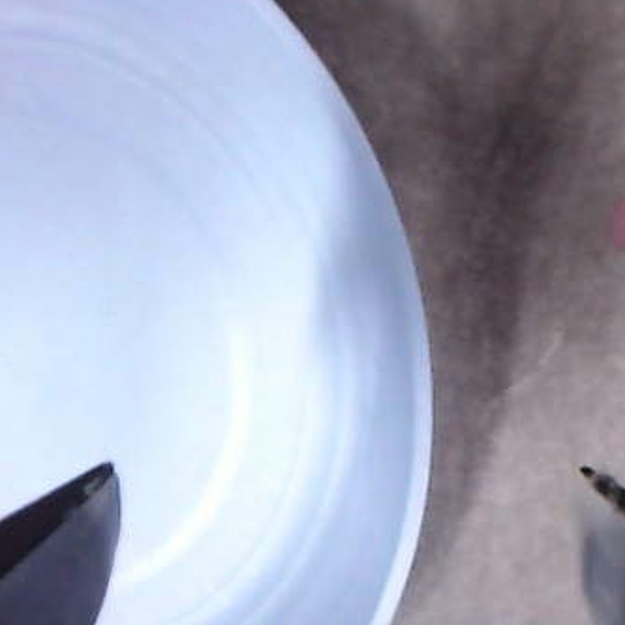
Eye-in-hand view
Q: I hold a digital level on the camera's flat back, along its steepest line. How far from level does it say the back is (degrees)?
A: 19 deg.
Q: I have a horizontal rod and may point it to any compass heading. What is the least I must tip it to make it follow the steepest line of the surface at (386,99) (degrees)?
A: 0 deg.
